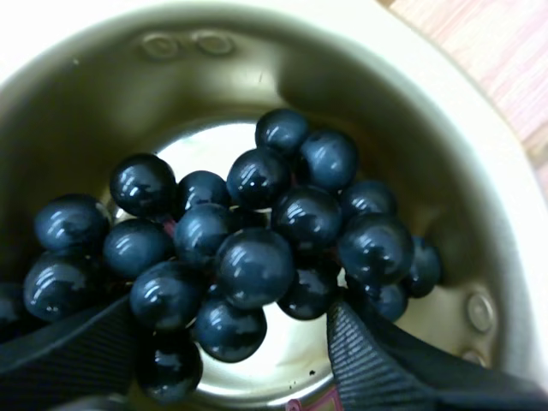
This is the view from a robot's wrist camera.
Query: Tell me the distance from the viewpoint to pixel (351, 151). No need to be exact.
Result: Around 11 cm.
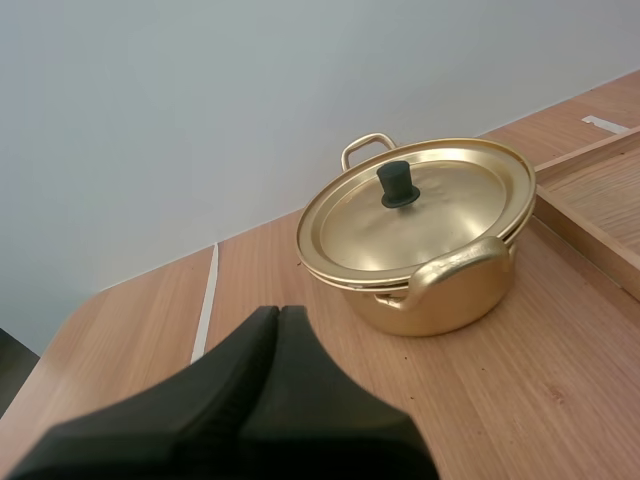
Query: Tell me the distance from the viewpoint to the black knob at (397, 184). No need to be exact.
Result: Around 27 cm.
